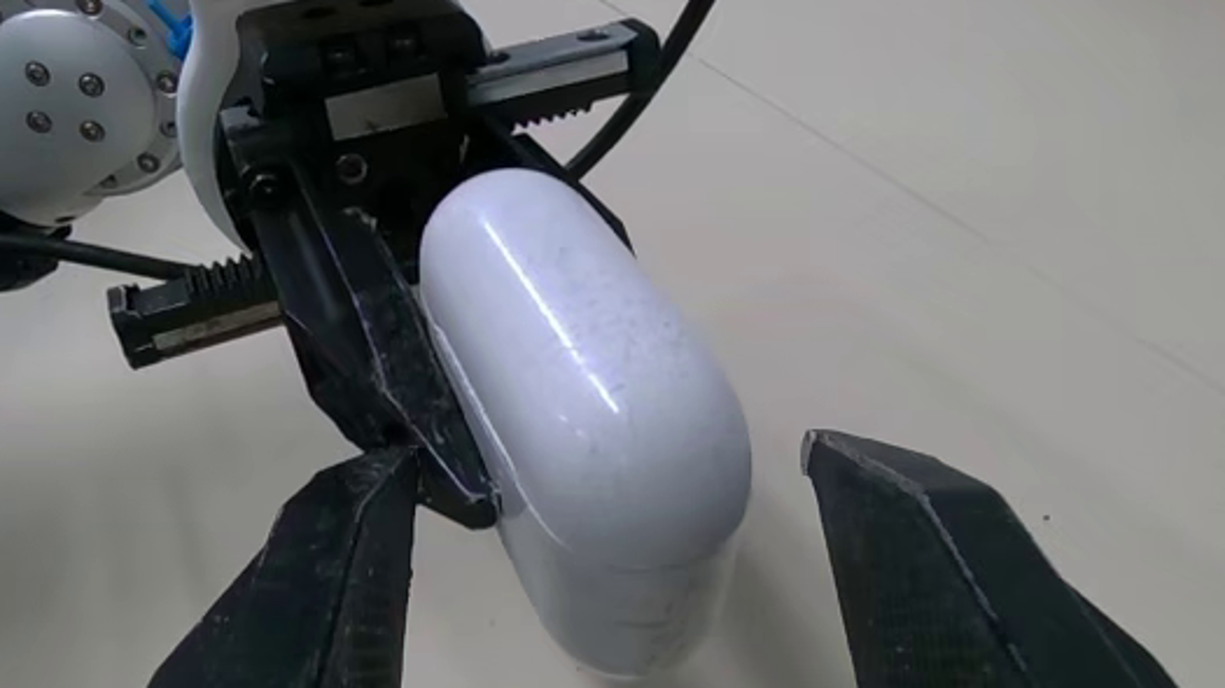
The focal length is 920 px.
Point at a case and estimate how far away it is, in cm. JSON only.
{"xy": [586, 409], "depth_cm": 8.3}
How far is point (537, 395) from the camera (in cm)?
8.6
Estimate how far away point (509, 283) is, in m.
0.10
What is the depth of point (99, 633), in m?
0.30
